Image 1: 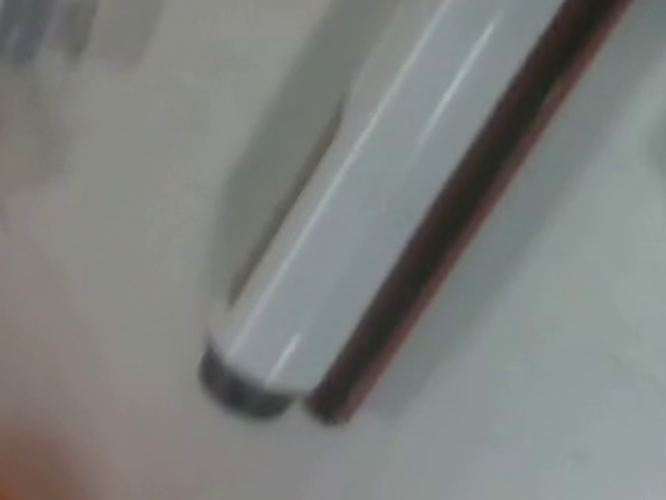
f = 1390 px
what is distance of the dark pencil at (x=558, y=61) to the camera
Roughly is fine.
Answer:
Roughly 0.17 meters.
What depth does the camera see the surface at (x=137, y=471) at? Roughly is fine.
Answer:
Roughly 0.21 meters.
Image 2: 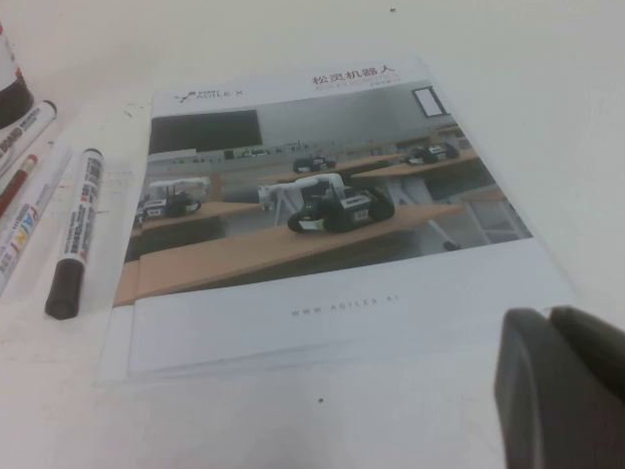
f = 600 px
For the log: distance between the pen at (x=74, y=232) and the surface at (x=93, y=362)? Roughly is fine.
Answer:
Approximately 0.10 meters.
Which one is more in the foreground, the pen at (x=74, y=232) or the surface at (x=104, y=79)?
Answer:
Closer: the pen at (x=74, y=232)
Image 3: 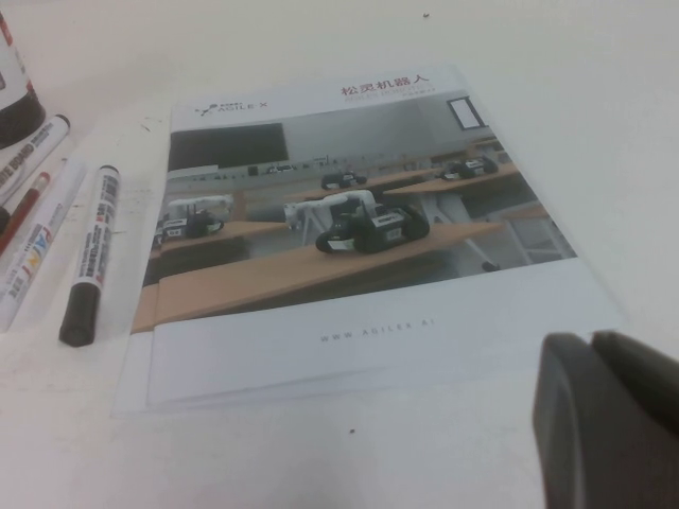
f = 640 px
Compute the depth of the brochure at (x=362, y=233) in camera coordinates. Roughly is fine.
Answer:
About 0.36 meters.
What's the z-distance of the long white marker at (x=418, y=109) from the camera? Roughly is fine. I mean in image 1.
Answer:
The depth is 0.17 meters.
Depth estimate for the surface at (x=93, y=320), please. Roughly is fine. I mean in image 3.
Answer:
0.32 meters, roughly.
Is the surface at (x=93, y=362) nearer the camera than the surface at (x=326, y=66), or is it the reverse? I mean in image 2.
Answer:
The closer one is the surface at (x=93, y=362).
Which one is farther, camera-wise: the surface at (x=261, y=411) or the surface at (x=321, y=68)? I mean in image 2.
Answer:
The surface at (x=321, y=68).
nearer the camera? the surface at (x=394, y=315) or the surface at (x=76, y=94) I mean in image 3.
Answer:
It's the surface at (x=394, y=315).
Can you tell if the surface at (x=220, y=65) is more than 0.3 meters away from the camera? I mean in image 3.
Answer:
yep
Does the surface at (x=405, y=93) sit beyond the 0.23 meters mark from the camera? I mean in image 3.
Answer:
yep
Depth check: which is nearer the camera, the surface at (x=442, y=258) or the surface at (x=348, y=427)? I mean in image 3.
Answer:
The surface at (x=348, y=427), by the look of it.
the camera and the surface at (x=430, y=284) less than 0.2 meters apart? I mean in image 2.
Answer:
nope
